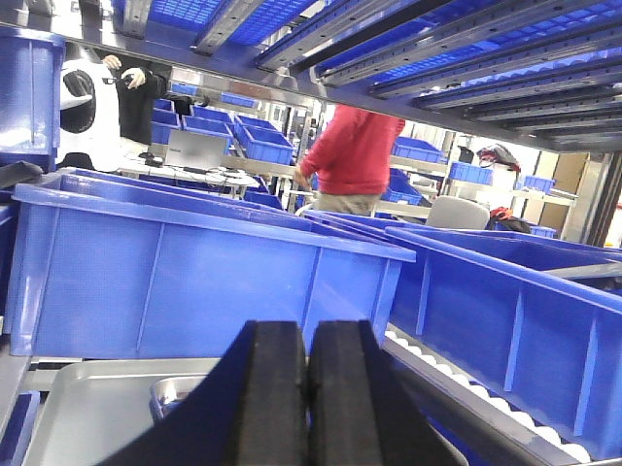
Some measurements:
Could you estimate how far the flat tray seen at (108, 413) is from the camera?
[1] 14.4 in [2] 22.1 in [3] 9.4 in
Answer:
2
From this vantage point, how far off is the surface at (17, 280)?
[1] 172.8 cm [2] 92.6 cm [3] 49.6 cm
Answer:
3
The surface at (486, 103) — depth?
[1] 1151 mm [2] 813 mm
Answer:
1
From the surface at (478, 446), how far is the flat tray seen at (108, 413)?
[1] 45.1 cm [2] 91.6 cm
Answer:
1
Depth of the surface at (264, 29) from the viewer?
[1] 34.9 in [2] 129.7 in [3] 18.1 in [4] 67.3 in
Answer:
1
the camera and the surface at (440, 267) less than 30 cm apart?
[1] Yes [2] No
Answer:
2
